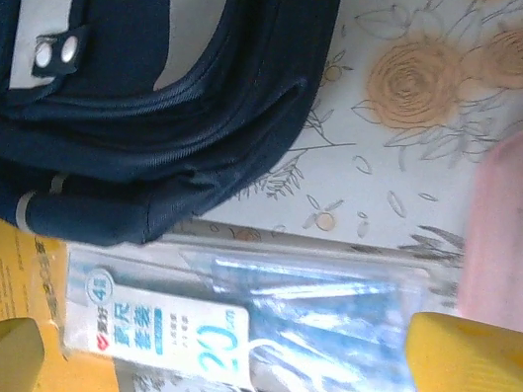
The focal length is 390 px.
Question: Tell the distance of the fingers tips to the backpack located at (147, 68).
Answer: 12.2 centimeters, roughly.

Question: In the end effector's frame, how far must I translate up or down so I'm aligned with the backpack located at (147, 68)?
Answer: The gripper's vertical error to the backpack located at (147, 68), expressed in its own frame, is 4.7 centimeters up.

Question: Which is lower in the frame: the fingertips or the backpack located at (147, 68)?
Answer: In the frame, the fingertips appear lower than the backpack located at (147, 68).

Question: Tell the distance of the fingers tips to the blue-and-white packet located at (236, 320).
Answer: 11.5 centimeters, roughly.

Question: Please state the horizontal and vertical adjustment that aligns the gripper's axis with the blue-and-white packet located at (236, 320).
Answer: It's 0.9 centimeters to the right and 7.8 centimeters down in the gripper's frame.

